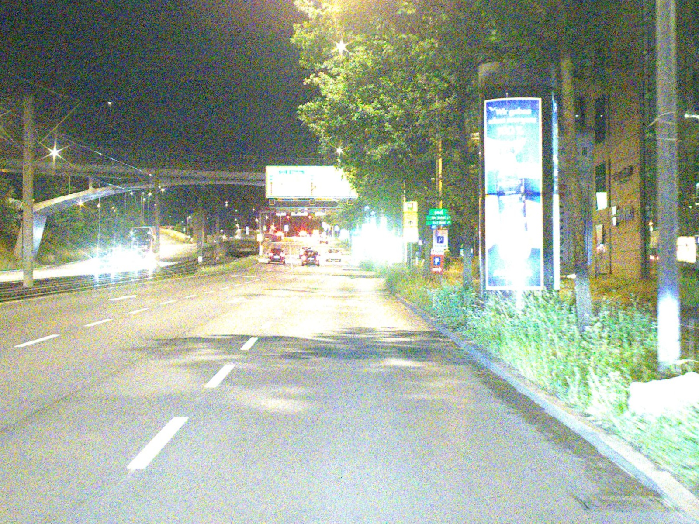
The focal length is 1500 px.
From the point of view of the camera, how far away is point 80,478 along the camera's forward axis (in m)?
9.59

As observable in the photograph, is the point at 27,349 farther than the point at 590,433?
Yes

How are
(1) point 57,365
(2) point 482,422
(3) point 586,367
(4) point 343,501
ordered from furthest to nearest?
(1) point 57,365 → (3) point 586,367 → (2) point 482,422 → (4) point 343,501

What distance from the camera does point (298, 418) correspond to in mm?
13063

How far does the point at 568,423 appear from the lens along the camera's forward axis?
13.0 m

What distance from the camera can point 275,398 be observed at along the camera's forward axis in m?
14.7

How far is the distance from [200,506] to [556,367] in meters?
8.13

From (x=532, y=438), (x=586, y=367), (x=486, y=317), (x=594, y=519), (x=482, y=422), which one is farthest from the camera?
(x=486, y=317)

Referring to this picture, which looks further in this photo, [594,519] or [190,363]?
[190,363]

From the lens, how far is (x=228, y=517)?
837cm

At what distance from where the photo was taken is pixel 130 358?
1936 centimetres

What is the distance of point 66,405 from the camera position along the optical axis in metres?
13.8

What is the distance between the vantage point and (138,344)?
22486 mm

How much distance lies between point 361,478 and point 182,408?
4.21 metres

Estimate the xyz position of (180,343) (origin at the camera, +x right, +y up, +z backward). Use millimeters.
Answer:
(-2540, -1206, -22471)

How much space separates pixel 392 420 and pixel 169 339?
10860 millimetres

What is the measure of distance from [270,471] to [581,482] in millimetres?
2064

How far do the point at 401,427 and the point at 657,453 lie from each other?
2888 mm

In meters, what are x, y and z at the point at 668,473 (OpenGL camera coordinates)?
(2.07, -1.36, -9.71)

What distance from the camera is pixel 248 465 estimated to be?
1020 centimetres

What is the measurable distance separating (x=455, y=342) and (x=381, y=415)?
10571mm

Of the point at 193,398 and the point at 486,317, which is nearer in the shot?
the point at 193,398

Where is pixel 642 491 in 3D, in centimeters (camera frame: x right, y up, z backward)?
(184, -143, -936)
